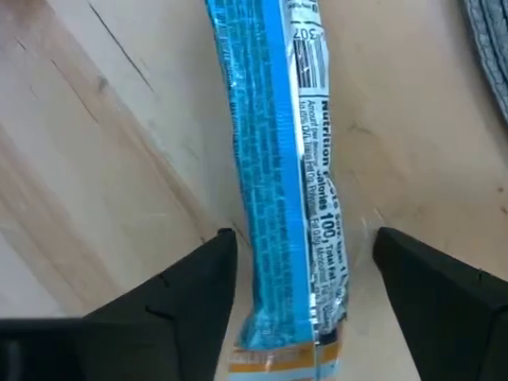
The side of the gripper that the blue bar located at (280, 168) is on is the left.
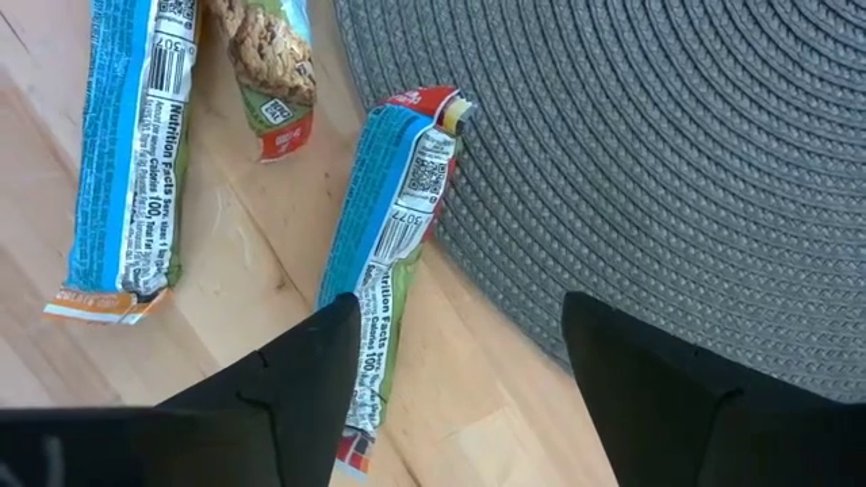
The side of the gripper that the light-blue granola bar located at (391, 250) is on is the left.
